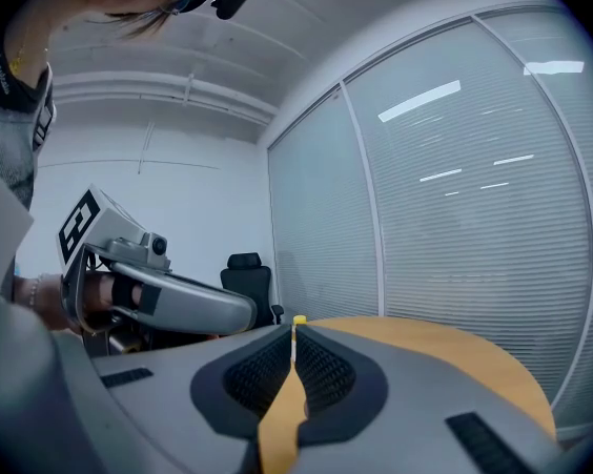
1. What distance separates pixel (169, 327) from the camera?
7.2 cm
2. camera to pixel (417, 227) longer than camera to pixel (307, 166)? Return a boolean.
false
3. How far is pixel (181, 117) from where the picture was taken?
142.4 cm
